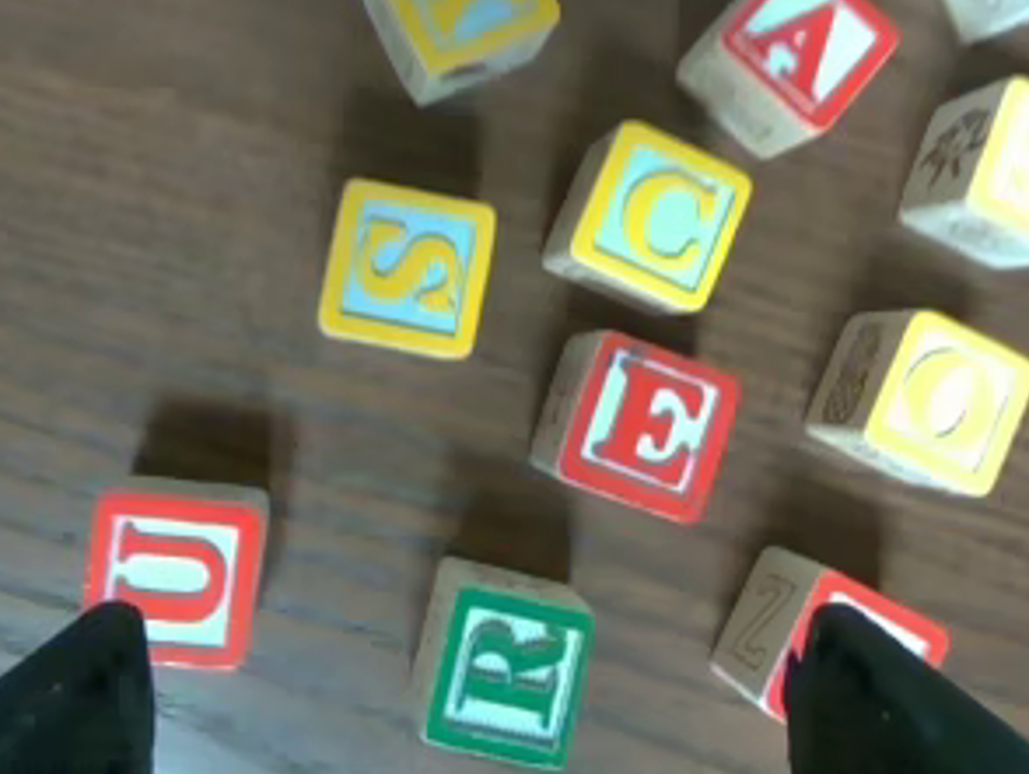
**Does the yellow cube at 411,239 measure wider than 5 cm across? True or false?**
false

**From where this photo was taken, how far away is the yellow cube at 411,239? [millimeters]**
217 mm

